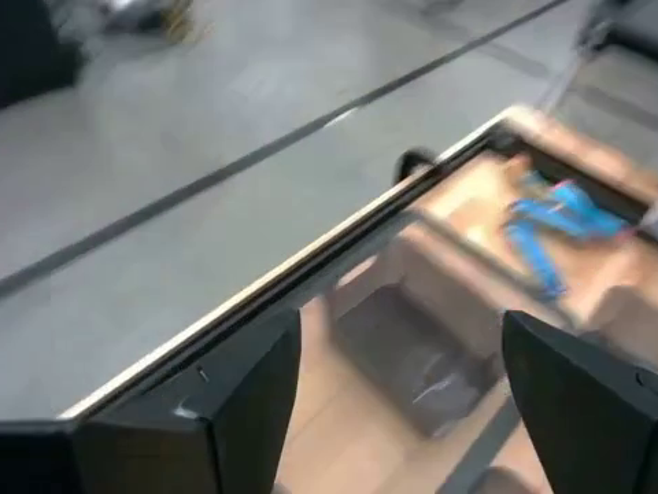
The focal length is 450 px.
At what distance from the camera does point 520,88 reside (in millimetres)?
2596

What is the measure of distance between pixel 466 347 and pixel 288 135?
1.852 m

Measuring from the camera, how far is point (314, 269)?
1.903 feet

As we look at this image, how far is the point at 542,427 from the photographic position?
0.083m

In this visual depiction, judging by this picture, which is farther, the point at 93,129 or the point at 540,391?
the point at 93,129

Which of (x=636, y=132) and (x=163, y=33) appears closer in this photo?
(x=636, y=132)

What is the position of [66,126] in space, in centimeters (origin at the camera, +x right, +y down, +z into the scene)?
(-124.5, -57.1, 220.1)

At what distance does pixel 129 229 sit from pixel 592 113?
2500 millimetres

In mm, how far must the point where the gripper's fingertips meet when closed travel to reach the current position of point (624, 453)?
55

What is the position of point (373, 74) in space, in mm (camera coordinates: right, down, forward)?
(269, -1022, 2630)

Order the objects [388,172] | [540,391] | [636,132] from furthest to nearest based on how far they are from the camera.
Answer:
[636,132], [388,172], [540,391]

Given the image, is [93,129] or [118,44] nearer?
[93,129]

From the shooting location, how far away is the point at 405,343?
1.699 ft

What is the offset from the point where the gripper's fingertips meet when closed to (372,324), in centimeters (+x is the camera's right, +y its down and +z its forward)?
(3.5, 7.4, 42.7)

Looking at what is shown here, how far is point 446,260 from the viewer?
0.608 metres

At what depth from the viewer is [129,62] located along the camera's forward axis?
2.624 meters

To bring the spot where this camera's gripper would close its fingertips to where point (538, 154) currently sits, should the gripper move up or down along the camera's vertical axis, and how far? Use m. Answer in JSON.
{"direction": "up", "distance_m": 0.182}

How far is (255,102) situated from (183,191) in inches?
29.59

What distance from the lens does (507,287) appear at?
0.579 metres

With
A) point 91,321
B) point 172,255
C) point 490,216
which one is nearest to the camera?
point 490,216

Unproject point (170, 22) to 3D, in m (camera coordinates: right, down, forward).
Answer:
(-1.005, -1.431, 2.908)

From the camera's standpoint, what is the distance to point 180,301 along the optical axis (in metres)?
1.550

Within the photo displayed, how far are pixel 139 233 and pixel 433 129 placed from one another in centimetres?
148.8

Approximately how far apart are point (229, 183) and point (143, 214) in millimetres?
371

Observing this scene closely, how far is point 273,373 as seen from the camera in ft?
0.273

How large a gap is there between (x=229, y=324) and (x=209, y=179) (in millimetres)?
1564

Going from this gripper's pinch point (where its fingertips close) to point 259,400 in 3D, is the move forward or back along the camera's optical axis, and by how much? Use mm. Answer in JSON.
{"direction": "back", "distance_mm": 31}
